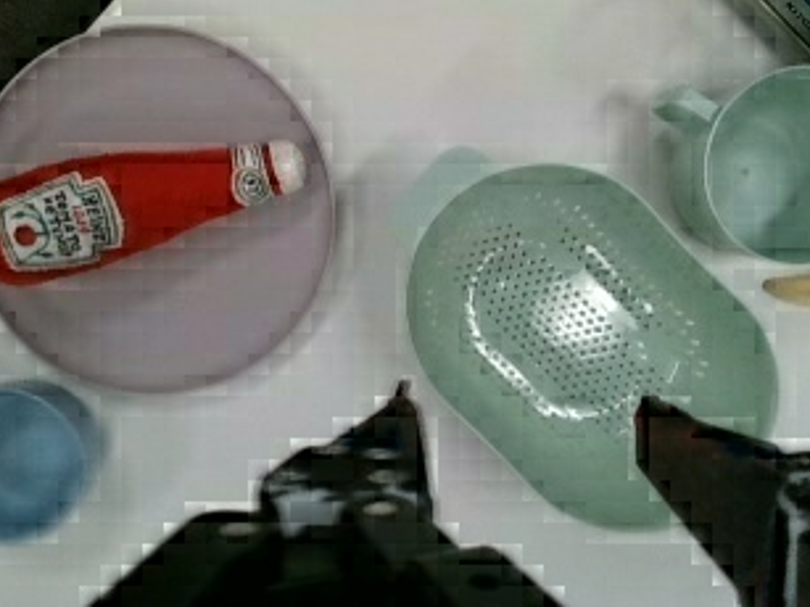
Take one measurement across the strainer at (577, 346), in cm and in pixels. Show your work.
True size ~ 17.9 cm
Edge pixels: (486, 438), (680, 244)
Apparent size = sqrt((680 - 486)**2 + (438 - 244)**2) = 274 px
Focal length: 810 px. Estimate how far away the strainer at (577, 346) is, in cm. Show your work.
Depth = focal length * true size / apparent size = 810 * 17.9 / 274 = 52.9 cm
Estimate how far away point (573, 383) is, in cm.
55.3
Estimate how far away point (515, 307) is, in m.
0.553
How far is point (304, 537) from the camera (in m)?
0.111
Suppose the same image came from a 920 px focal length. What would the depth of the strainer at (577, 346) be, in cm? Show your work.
Depth = focal length * true size / apparent size = 920 * 17.9 / 274 = 60.1 cm
